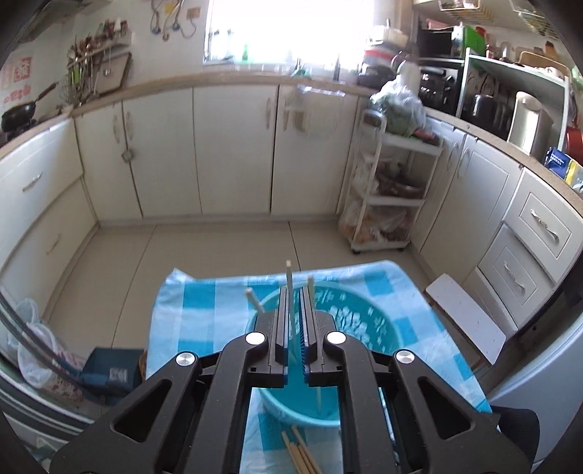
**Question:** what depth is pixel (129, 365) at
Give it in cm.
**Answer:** 52.5

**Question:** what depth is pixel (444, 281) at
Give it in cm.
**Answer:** 64.6

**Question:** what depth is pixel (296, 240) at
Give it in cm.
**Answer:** 116.1

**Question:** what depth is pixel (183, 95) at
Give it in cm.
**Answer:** 73.9

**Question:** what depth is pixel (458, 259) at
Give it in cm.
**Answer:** 77.3

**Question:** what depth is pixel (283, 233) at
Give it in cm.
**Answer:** 119.8

